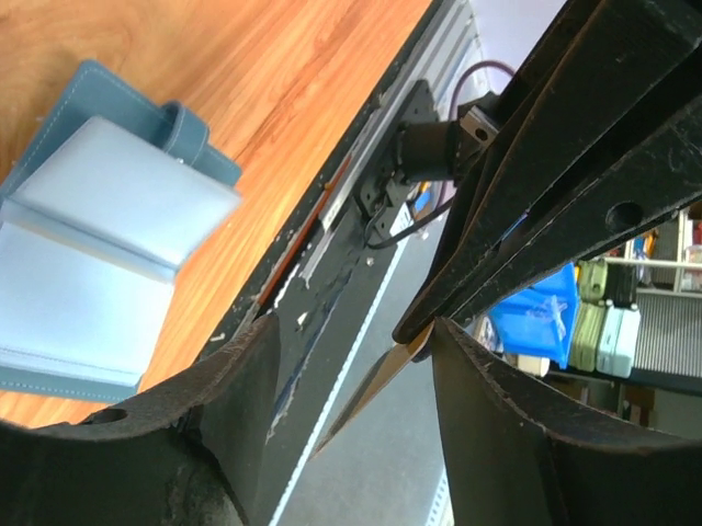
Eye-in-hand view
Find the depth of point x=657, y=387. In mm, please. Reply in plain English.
The distance between the lens and point x=657, y=387 is 4085 millimeters.
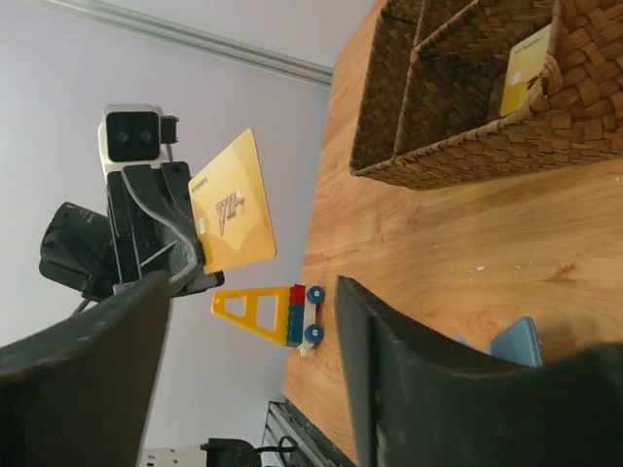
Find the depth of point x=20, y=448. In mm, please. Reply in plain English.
The distance between the lens and point x=20, y=448 is 61 millimeters.
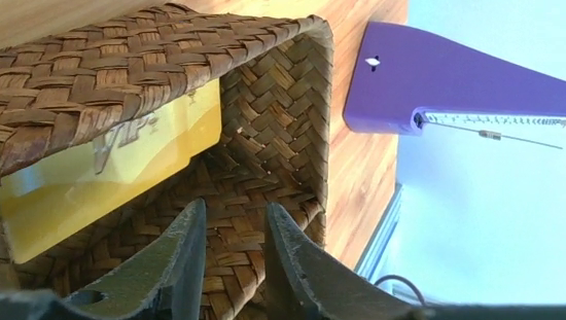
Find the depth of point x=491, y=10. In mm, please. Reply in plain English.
The distance between the lens and point x=491, y=10 is 597 millimeters.
